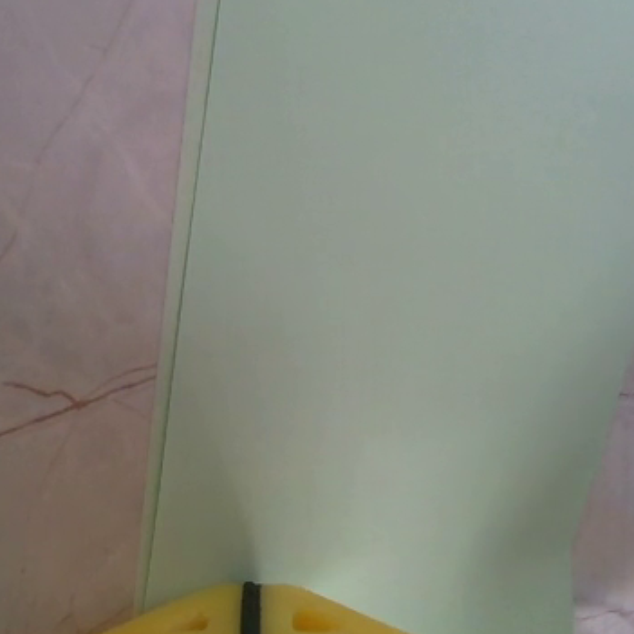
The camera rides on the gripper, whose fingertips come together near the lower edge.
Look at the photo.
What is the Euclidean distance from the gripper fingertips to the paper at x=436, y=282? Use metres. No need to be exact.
0.05 metres
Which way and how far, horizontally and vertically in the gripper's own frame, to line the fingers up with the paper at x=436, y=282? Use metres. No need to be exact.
right by 0.02 metres, then up by 0.04 metres
